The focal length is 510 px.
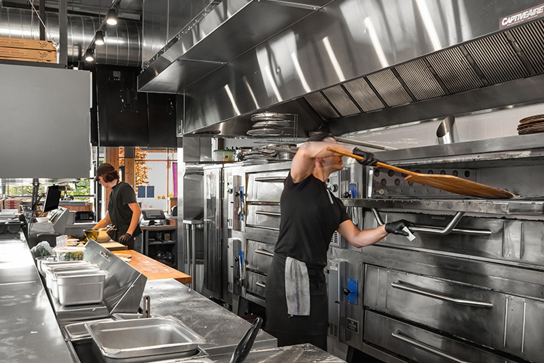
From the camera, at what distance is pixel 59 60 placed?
2756mm

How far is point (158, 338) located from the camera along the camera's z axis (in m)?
1.93

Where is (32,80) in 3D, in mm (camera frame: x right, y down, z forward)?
(-1164, -489, 2479)

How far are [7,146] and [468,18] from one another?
2.32m

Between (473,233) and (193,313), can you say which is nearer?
(193,313)

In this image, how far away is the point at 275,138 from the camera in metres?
5.22

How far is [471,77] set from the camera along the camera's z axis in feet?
10.8

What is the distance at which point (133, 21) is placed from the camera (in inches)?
265

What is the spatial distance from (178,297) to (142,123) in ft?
18.2

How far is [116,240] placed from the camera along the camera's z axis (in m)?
6.01

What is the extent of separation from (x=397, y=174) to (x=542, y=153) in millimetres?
1238

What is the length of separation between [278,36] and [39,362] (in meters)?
3.54

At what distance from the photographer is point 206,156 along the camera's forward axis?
7.12 metres

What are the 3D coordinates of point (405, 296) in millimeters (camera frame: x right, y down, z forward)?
(816, 701, 3087)

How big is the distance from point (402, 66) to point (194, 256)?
4.10 m

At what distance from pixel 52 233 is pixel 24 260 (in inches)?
62.7

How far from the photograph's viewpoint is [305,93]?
3.97 metres

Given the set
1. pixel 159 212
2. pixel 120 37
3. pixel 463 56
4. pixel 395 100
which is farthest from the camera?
pixel 159 212

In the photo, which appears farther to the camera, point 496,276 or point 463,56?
point 463,56

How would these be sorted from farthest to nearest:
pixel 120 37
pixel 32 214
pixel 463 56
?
pixel 120 37
pixel 32 214
pixel 463 56

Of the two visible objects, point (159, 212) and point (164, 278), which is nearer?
point (164, 278)

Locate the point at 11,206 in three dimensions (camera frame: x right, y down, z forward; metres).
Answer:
(-7.09, 0.68, 13.88)

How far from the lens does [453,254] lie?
110 inches
